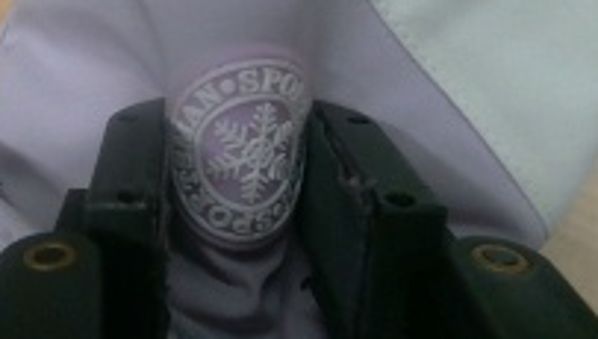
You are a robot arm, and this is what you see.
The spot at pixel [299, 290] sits 10.2 centimetres from the camera.
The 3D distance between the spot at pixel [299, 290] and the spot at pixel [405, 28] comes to 4.6 centimetres.
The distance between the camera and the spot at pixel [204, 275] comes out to 9.9 centimetres.
